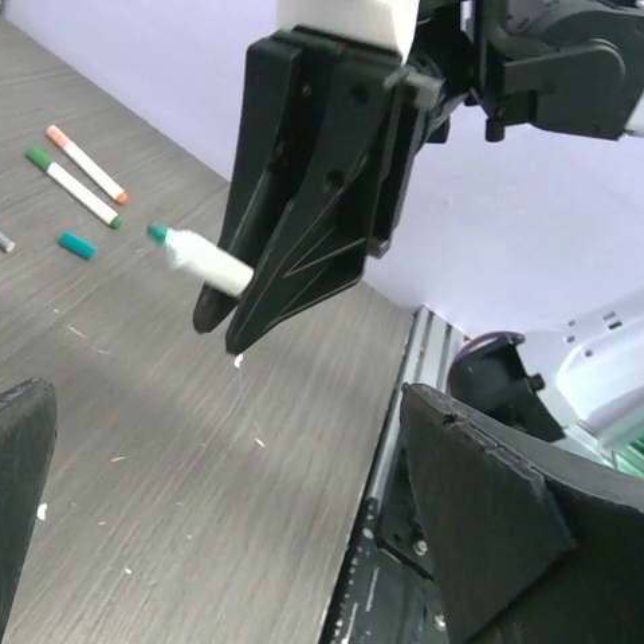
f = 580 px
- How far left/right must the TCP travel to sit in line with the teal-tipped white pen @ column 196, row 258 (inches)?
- Should be 0.5 in left.
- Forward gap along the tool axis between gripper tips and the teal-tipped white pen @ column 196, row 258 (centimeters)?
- 6.5 cm more.
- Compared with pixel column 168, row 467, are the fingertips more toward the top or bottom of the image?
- The fingertips are closer to the top edge than pixel column 168, row 467.
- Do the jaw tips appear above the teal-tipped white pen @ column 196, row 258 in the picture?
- No.
